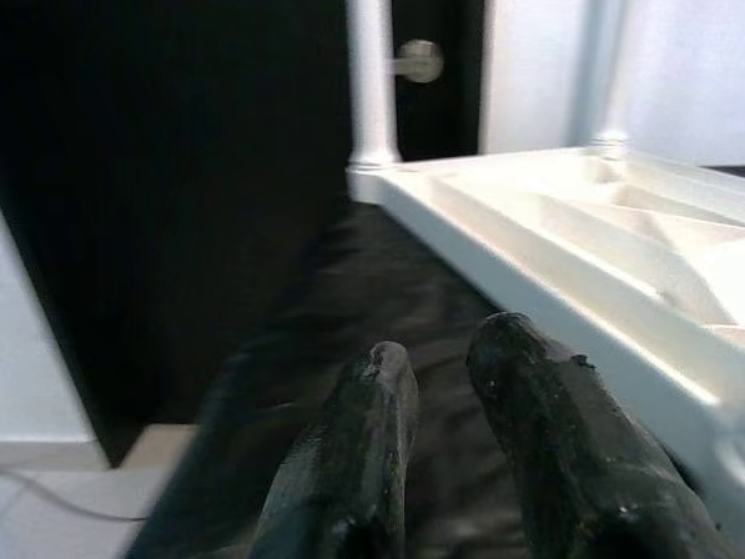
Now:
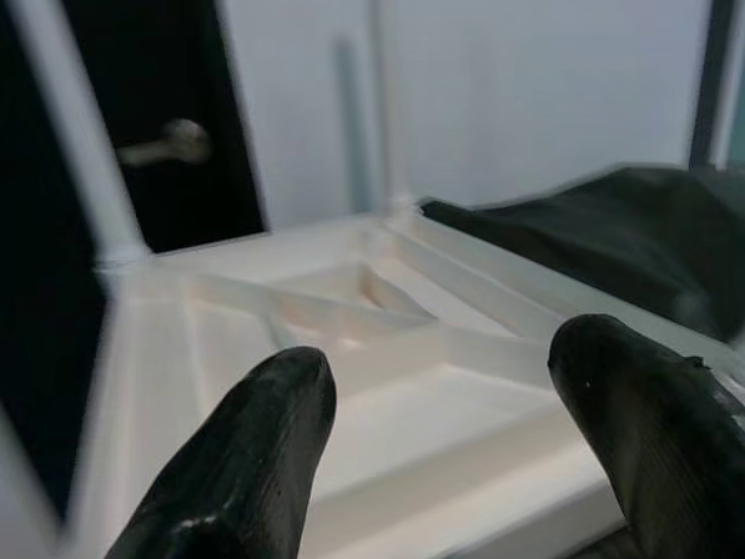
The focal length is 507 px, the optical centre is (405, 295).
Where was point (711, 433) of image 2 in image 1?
on the gripper
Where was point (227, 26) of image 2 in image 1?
out of view
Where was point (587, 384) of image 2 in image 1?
on the gripper
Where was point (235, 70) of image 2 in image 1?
out of view
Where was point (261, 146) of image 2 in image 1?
[496, 71]
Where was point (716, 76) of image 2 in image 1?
out of view
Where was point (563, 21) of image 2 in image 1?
out of view
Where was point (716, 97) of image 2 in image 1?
out of view
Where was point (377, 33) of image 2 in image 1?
out of view
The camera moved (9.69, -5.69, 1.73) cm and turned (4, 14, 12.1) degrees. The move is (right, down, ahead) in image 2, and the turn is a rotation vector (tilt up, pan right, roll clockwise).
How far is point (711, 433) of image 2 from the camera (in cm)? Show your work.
In image 1: it moves with the camera, so can't triangulate
Estimated depth ≈ 6.3 cm
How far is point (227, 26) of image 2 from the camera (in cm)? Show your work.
In image 1: out of view, so can't triangulate
Estimated depth ≈ 67.2 cm
